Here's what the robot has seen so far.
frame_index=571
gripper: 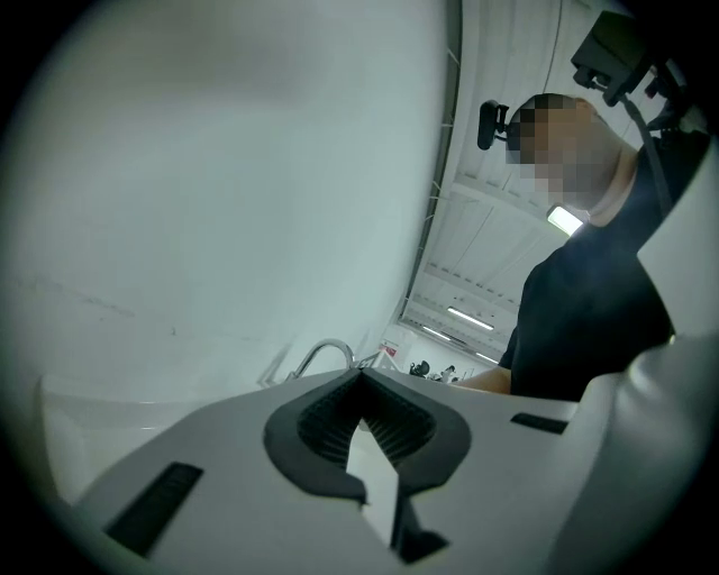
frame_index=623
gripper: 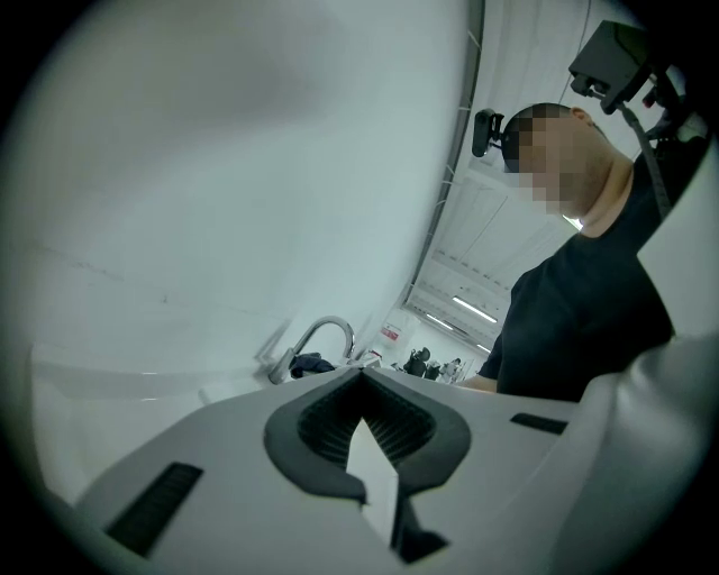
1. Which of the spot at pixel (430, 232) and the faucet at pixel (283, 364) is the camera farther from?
the spot at pixel (430, 232)
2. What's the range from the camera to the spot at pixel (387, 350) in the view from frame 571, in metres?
1.36 metres
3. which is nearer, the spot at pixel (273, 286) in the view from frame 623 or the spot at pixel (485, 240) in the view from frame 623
the spot at pixel (273, 286) in the view from frame 623
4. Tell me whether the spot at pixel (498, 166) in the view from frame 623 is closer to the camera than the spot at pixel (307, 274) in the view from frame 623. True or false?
false
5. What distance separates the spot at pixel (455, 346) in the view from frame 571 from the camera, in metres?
6.38 metres
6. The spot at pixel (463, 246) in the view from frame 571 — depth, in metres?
2.38 metres
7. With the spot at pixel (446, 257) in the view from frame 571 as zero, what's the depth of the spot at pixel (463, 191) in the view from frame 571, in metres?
-1.40 metres
